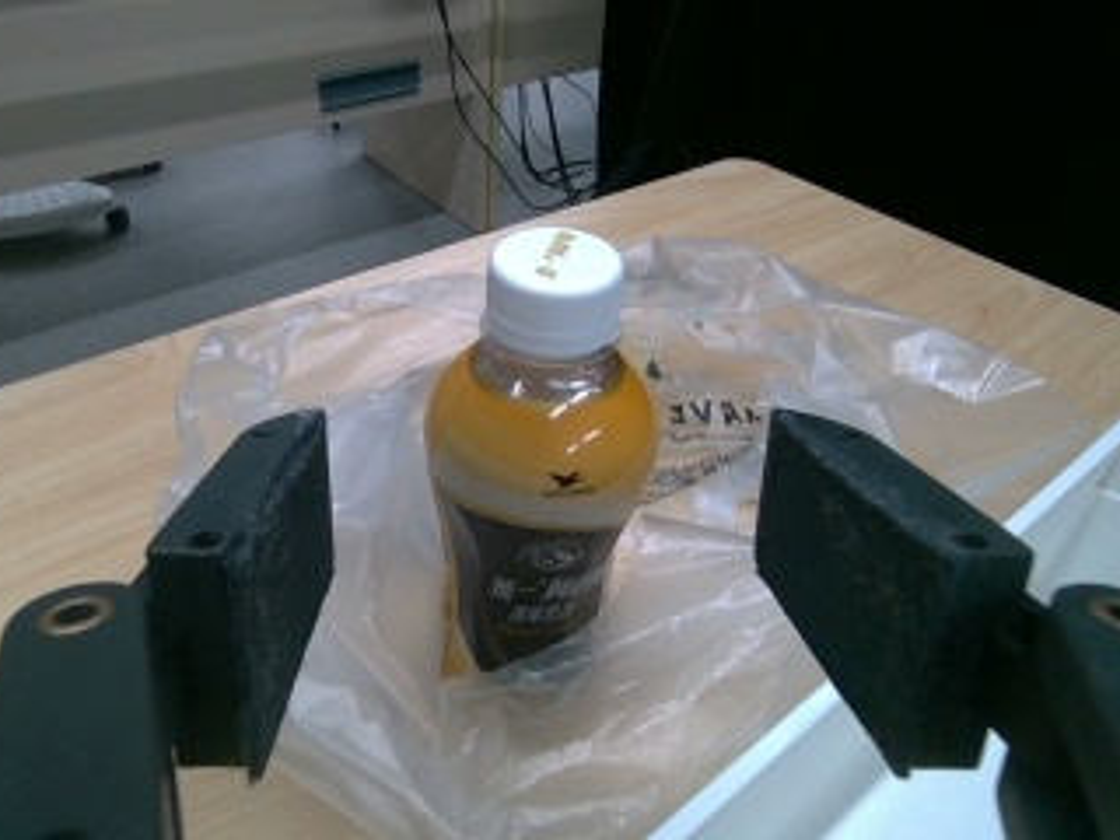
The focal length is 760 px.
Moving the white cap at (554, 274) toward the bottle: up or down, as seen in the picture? Down.
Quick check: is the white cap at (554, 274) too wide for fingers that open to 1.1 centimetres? Yes.
